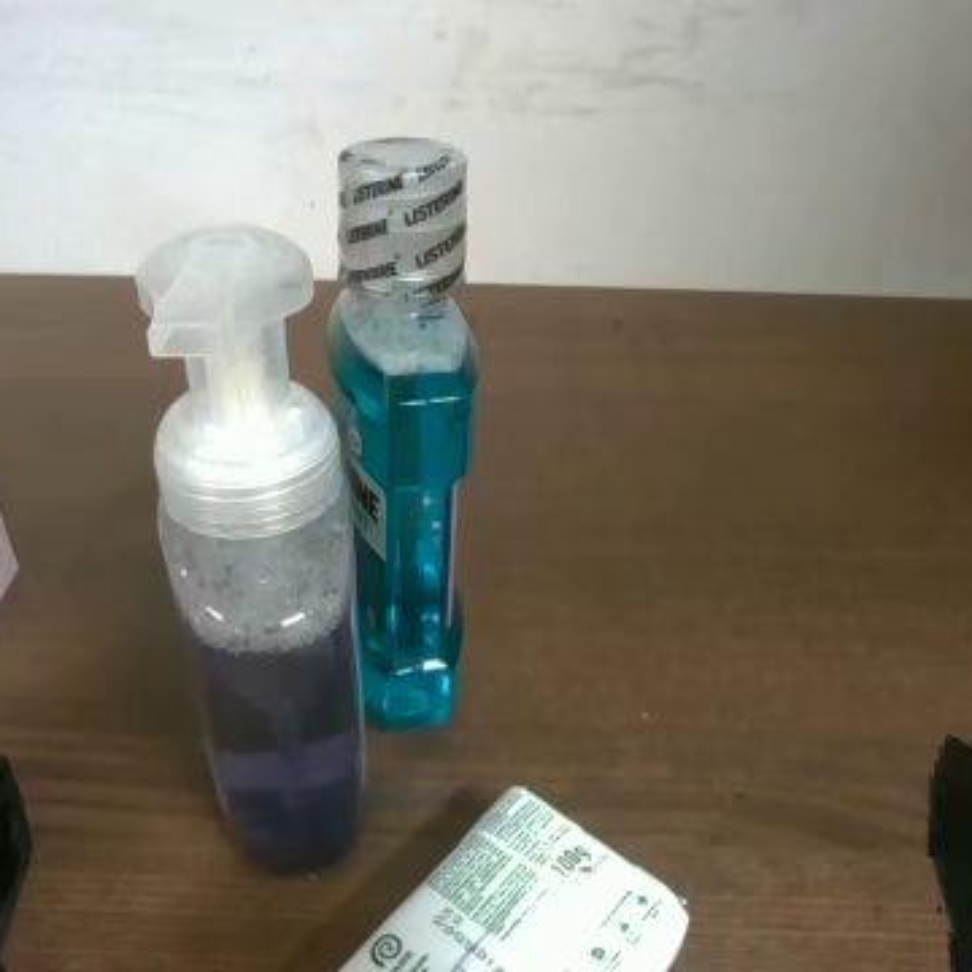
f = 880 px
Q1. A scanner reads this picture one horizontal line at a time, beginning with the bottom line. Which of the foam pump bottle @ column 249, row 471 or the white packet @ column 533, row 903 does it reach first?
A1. the white packet

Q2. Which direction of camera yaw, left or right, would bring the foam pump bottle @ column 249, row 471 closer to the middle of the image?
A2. left

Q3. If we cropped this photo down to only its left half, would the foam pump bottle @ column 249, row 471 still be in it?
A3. yes

